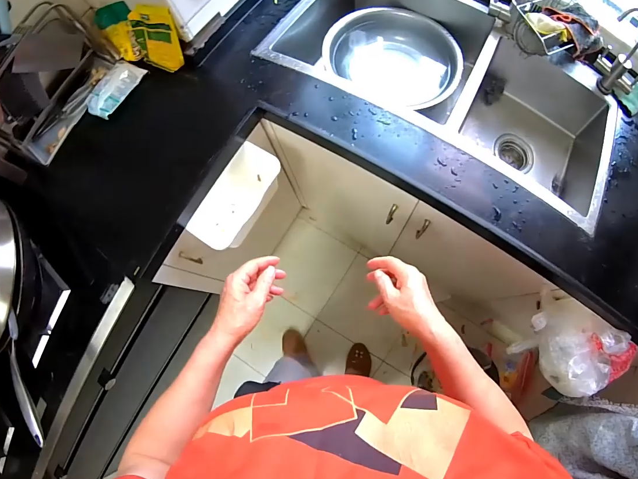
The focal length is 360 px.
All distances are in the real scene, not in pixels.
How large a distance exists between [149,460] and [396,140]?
607mm

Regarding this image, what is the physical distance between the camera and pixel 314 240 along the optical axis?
4.305 ft

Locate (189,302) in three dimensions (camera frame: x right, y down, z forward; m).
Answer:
(-0.314, 0.155, 0.822)

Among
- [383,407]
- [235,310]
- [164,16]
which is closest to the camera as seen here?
[383,407]

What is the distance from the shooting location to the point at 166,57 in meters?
0.642

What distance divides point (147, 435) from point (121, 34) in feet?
2.654

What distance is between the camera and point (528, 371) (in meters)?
1.168

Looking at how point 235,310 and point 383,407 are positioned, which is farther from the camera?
point 235,310

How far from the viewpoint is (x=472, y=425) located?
25.8 cm

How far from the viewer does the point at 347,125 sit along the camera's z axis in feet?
2.013

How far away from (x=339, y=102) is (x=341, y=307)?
82.8 cm

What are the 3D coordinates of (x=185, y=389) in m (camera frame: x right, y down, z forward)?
(-0.161, 0.185, 0.388)

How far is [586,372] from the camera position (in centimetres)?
49.0

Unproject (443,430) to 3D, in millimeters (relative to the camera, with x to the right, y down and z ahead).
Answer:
(109, 165, 264)

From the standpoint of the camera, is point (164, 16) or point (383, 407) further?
point (164, 16)

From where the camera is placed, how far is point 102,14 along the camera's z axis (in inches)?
24.13

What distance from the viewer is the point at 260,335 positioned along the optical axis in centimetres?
135.0

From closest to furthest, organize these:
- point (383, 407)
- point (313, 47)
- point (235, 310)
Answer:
1. point (383, 407)
2. point (235, 310)
3. point (313, 47)

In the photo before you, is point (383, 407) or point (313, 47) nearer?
point (383, 407)

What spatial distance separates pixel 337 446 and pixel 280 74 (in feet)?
2.109

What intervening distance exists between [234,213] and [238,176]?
0.271ft

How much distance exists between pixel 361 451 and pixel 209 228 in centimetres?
60.0

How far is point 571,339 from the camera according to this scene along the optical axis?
52.4 cm
